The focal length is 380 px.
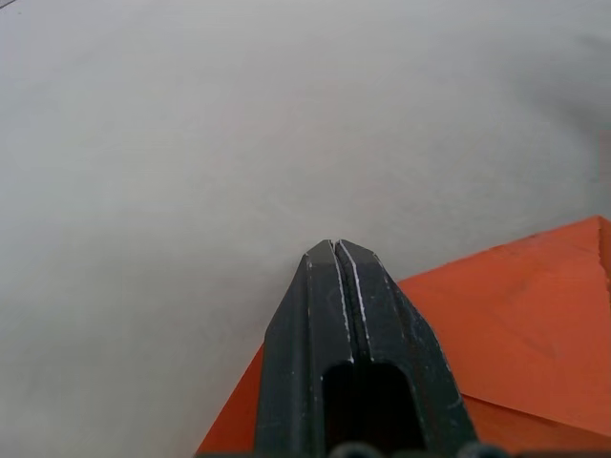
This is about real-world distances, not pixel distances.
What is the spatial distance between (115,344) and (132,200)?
45 mm

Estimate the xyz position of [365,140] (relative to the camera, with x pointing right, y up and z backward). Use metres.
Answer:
(0.020, 0.030, -0.129)

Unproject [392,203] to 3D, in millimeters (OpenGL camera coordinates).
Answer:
(27, 8, -116)

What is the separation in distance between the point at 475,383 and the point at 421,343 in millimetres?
25

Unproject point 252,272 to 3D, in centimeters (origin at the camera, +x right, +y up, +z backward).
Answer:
(-1.5, -1.2, -10.3)

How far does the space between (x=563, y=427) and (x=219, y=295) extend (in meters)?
0.08

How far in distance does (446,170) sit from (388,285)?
6.6 cm

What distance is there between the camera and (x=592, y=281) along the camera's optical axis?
88 mm

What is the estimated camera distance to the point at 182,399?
0.273ft

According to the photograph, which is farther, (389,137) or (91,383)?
(389,137)

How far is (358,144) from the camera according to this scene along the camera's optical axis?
0.420 ft

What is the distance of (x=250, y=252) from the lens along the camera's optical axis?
10.6 centimetres

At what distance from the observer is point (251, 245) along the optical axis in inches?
4.23

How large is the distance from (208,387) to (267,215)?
0.165 feet

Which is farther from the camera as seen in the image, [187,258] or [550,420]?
[187,258]

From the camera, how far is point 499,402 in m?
0.07

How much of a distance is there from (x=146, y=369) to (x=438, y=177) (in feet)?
0.33

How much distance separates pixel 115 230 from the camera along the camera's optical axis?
110 mm

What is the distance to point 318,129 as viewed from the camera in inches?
5.18

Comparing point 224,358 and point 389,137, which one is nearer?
point 224,358

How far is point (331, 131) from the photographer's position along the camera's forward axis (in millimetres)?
131
